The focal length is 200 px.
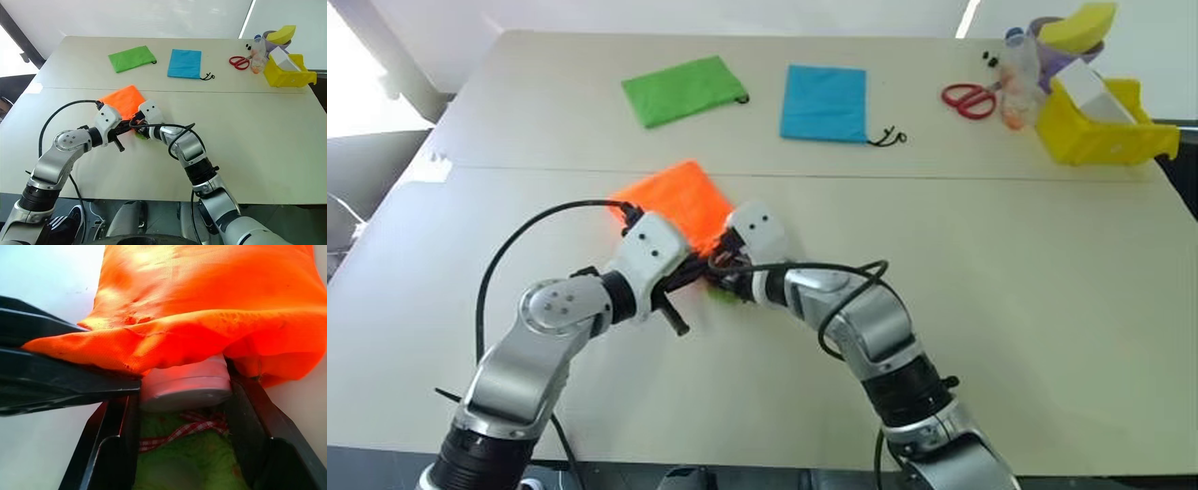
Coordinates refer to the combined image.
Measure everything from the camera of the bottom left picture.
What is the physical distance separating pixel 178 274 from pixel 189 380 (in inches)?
1.57

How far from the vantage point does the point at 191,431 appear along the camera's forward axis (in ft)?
0.276

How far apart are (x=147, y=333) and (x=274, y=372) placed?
0.171 feet

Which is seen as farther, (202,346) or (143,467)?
(143,467)

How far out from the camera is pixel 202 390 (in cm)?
7.0

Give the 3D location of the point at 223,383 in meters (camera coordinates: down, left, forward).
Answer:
(0.006, -0.022, 0.072)

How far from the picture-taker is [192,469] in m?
0.079

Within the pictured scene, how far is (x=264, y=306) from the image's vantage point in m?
0.067

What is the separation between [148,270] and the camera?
0.277 feet

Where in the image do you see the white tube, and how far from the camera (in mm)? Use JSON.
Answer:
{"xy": [185, 382], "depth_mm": 68}

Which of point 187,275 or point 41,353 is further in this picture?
point 187,275

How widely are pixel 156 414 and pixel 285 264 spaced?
0.079m

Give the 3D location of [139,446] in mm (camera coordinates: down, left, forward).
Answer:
(33, 9, 84)

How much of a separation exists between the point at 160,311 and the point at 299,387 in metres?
0.069

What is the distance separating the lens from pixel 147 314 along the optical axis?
0.070 metres

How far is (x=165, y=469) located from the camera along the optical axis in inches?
3.15

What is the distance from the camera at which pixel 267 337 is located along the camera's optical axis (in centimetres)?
6.0

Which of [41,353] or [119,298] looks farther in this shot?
[119,298]
